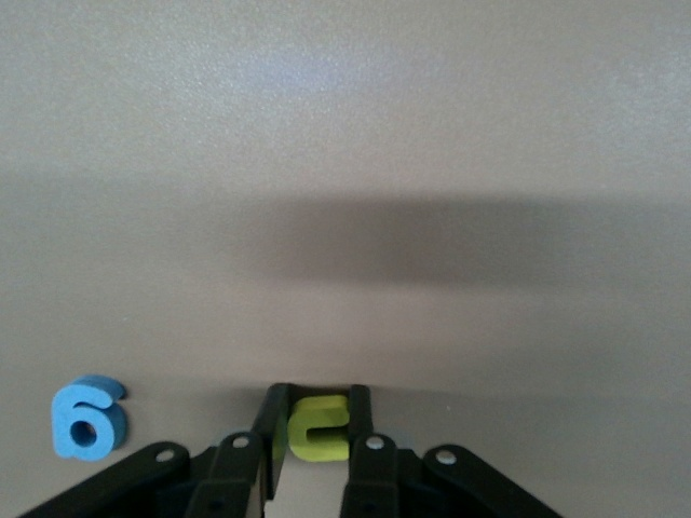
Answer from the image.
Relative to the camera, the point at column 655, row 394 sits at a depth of 152 mm.
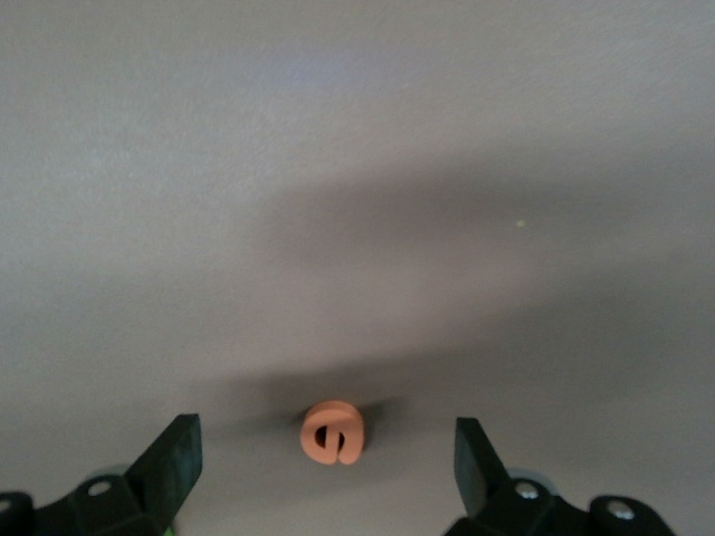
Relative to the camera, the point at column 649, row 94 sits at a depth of 151 mm.
